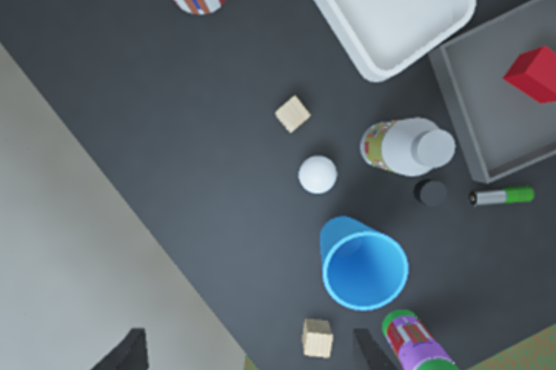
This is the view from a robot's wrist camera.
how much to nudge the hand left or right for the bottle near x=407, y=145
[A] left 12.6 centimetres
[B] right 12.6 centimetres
B
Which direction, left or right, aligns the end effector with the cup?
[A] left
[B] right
B
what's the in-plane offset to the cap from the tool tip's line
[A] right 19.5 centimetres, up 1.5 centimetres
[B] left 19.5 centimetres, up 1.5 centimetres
A
